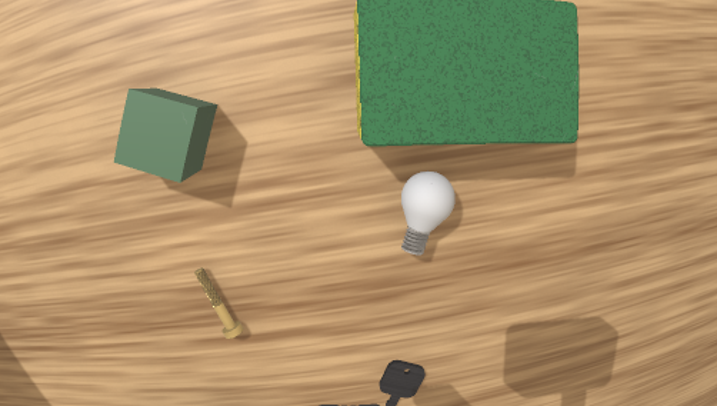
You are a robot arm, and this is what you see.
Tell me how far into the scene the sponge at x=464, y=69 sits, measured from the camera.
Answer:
around 176mm
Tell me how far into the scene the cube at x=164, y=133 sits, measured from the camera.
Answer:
around 183mm
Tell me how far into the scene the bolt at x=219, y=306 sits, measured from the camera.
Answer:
around 231mm
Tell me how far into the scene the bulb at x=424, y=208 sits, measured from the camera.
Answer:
around 206mm
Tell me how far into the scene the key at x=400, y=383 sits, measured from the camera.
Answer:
around 254mm
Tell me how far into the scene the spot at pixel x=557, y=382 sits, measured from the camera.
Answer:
around 266mm
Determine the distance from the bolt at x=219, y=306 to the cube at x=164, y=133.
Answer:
around 98mm
